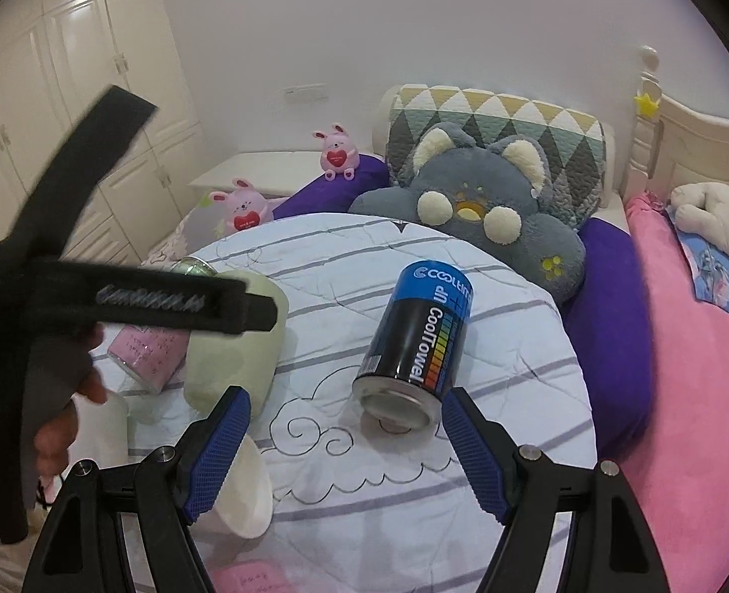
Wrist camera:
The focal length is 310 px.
- Find the distance between the blue-black can at column 418, row 349 and the camera. (Unit: inches)
- 7 inches
- the camera and the green cup at column 235, row 349 less than 10 inches apart? Reply YES or NO.
- YES
- If you stretched a string from the blue-black can at column 418, row 349 straight to the green cup at column 235, row 349, how long would it be in inches?
- 5 inches
- Check whether the point at column 451, row 102 lies at a greater depth than the point at column 169, row 113. Reply YES or NO.
- NO
- Quick check: how far is the point at column 169, row 113 from the point at column 272, row 390 in inches?
- 79 inches
